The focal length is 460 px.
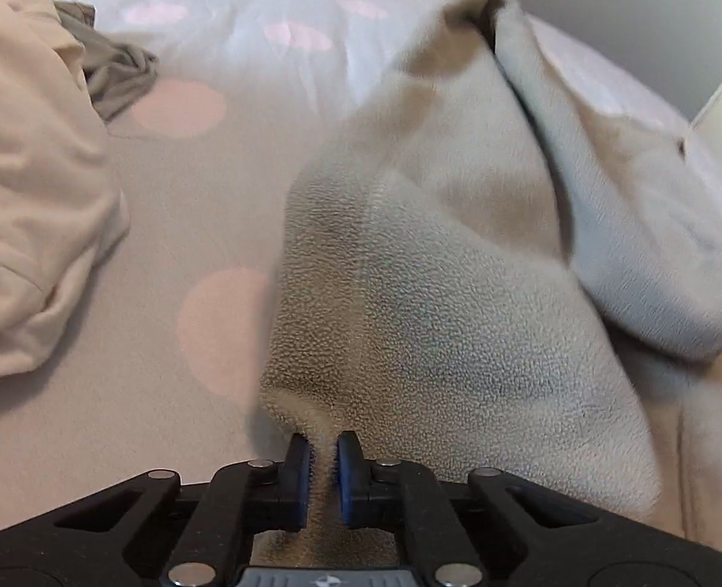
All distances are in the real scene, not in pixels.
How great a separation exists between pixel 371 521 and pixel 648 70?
171.8 cm

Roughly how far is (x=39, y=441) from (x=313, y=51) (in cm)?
39.5

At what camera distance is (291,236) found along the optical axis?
0.178 meters

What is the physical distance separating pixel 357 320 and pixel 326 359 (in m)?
0.019

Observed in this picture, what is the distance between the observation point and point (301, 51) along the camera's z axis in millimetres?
390

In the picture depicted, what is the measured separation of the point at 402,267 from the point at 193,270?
105 mm

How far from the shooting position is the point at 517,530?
69 mm

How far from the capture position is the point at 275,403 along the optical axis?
15.0cm

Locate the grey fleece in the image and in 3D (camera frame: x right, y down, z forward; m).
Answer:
[446,306], at (0.031, 0.004, 0.165)

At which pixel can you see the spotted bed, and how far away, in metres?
(203, 184), 0.249 metres

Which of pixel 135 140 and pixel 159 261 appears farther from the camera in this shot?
pixel 135 140

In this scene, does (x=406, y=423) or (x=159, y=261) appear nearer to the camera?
(x=406, y=423)

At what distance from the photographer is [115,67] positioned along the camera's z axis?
0.276 meters

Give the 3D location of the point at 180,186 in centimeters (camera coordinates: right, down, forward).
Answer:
(-10.2, -6.3, 24.3)

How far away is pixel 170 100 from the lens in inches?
11.50

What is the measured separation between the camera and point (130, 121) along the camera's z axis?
268mm

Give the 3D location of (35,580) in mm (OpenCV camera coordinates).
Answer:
(-49, 42, 45)

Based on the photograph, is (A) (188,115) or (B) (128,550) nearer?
(B) (128,550)

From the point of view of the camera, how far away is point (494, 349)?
0.517ft
